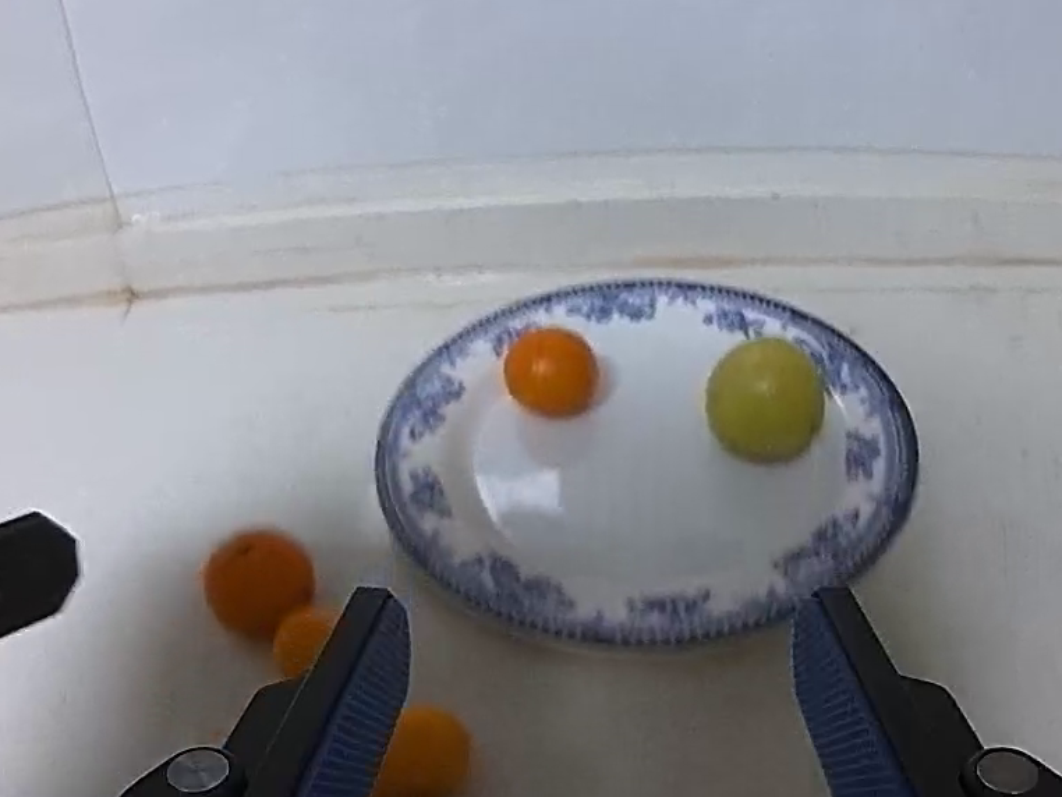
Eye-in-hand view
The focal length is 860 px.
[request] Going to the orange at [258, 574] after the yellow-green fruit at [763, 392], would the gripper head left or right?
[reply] Left
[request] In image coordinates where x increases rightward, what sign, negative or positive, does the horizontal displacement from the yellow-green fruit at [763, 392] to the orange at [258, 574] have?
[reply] Negative
